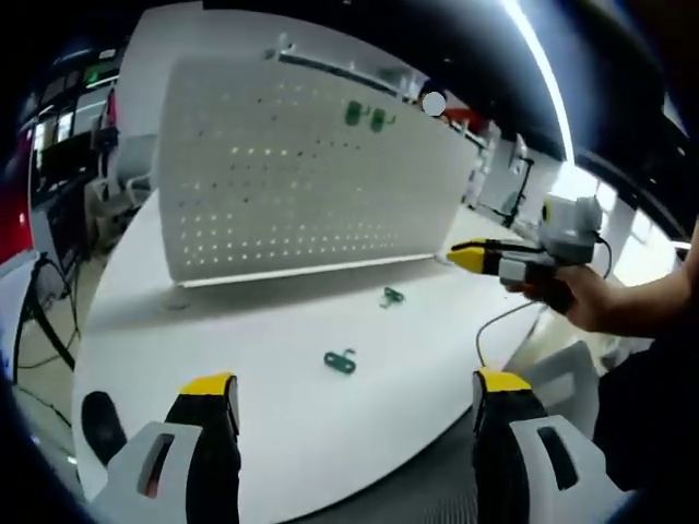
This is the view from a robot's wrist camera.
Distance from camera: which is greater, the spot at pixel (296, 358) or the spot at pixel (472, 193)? The spot at pixel (472, 193).
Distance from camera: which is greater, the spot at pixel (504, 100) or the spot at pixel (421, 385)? The spot at pixel (504, 100).
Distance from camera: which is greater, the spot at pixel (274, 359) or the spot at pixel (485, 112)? The spot at pixel (485, 112).
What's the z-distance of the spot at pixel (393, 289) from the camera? 491 mm.
